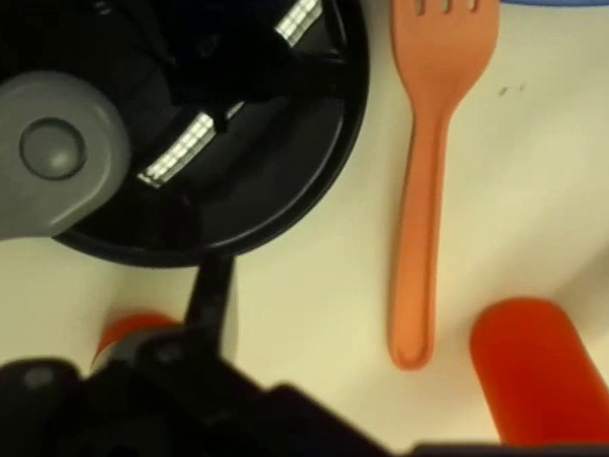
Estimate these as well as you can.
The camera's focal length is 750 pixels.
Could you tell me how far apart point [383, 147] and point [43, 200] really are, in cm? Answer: approx. 10.1 cm
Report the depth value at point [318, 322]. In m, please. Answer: approx. 0.251 m
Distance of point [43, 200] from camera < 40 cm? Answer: yes
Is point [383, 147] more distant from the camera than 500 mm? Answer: no
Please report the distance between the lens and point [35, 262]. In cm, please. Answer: approx. 23.8 cm
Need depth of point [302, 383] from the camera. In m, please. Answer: approx. 0.261 m
